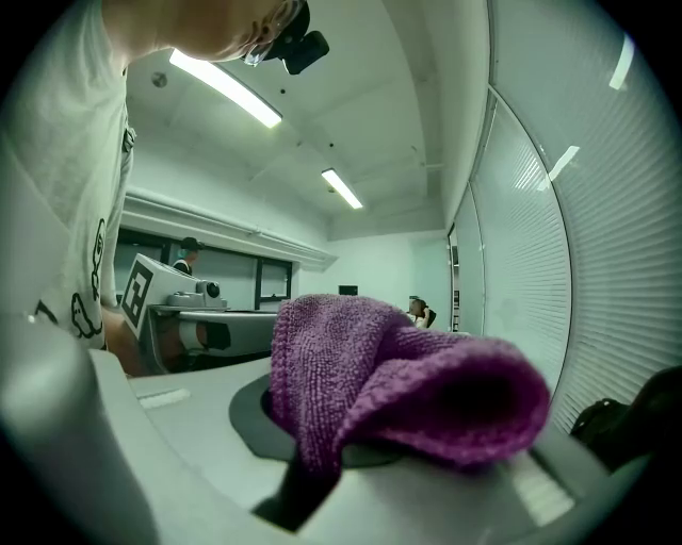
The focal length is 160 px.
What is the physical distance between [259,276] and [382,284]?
283.4 centimetres

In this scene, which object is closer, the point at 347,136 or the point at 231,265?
the point at 347,136

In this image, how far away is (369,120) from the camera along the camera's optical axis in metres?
1.78

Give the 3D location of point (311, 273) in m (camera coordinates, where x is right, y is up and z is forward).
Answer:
(-0.685, -0.169, 4.364)

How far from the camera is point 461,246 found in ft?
6.79

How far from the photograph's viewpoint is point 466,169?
1.33 m

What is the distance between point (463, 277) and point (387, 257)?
6.353 feet

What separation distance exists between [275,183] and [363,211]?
239.3cm

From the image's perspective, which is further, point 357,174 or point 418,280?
point 418,280

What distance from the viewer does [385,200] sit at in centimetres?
390.6

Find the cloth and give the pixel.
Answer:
(394, 382)

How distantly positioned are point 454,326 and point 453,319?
0.14 meters

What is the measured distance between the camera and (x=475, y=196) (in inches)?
50.70

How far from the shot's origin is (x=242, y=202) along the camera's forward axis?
2.53m

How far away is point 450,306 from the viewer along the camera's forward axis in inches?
117.82

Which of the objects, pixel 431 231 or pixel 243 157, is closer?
pixel 243 157

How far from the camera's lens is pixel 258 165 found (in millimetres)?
2601

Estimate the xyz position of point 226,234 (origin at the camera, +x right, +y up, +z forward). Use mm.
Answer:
(-1849, 540, 2378)
